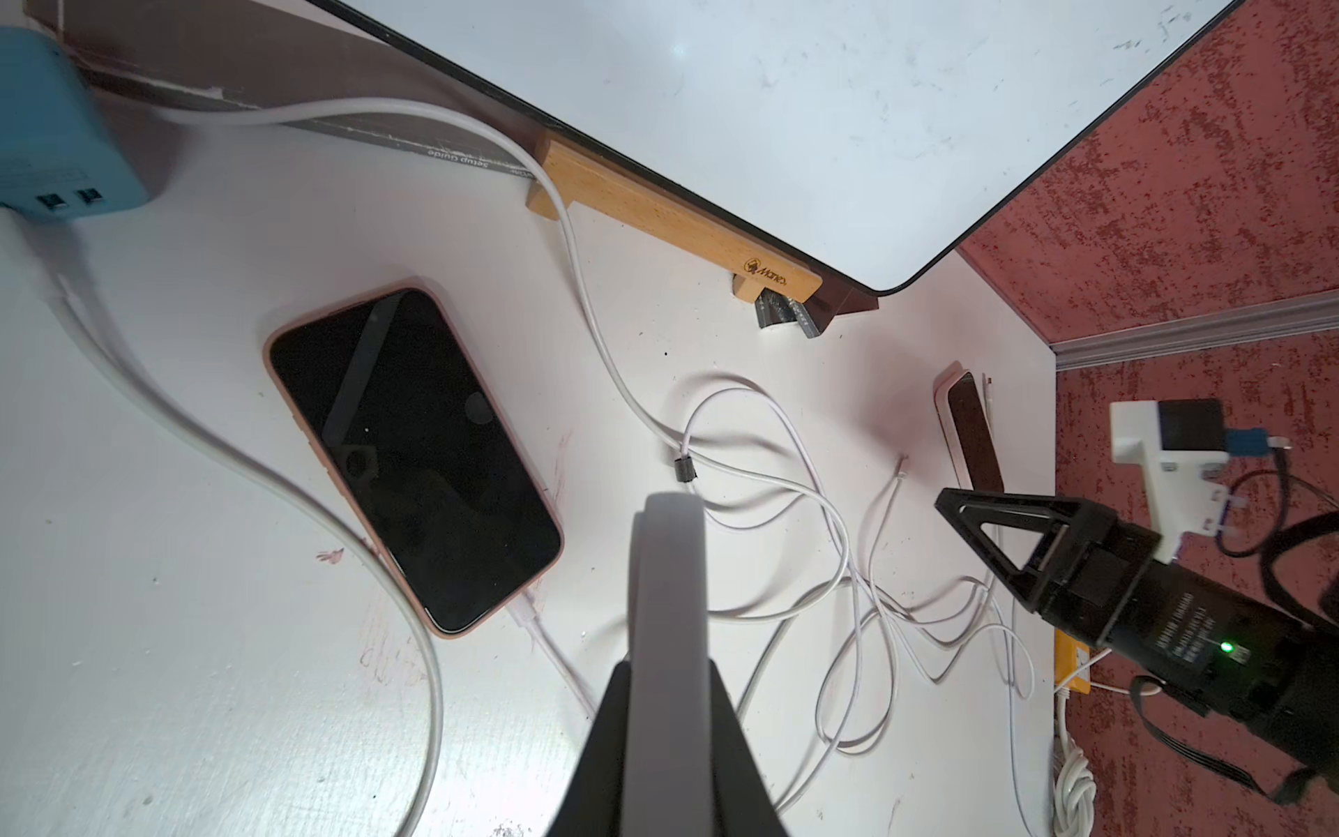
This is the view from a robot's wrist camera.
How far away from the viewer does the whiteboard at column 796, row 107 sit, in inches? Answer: 9.5 in.
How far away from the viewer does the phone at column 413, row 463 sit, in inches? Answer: 8.6 in.
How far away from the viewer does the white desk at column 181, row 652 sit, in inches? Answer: 7.0 in.
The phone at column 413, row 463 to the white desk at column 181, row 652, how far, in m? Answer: 0.101 m.
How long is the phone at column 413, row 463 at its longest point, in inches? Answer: 6.0 in.
